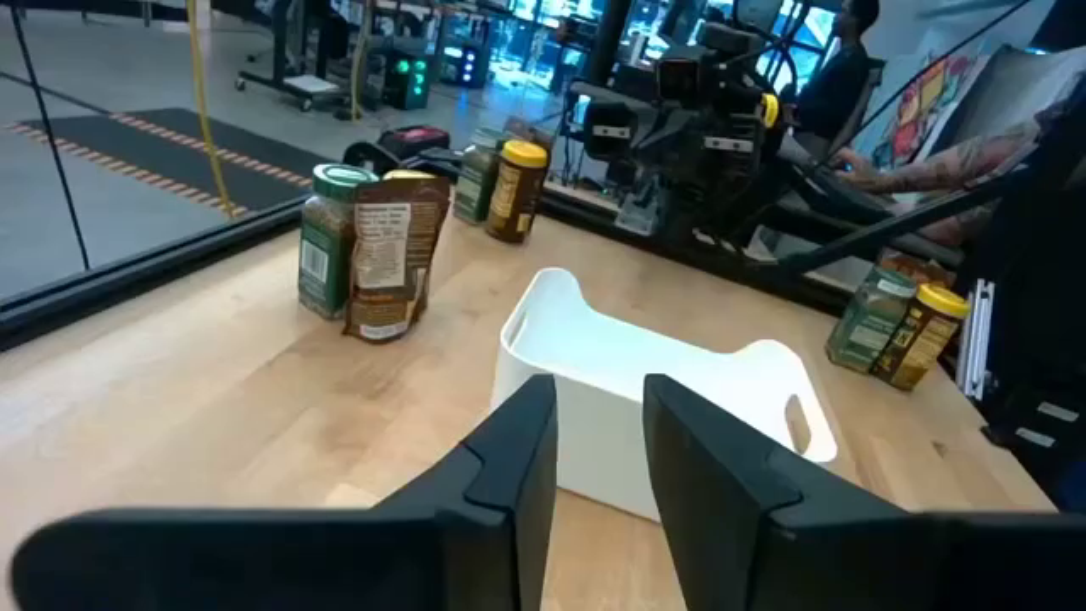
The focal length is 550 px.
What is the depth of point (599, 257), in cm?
68.2
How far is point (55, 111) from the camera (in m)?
2.74
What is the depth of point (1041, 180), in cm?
61.4
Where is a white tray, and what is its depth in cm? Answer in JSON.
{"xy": [564, 340], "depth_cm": 40.4}
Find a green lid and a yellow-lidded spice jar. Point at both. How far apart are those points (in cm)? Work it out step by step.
Green lid: pixel (336, 177), depth ≈ 37.2 cm
Yellow-lidded spice jar: pixel (925, 331), depth ≈ 54.8 cm
Gap across the image ≈ 53.5 cm
Depth gap = 54.8 − 37.2 = 17.6 cm
Straight-line distance = √(gap across the image² + depth gap²) = √(53.5² + 17.6²) = 56.3 cm
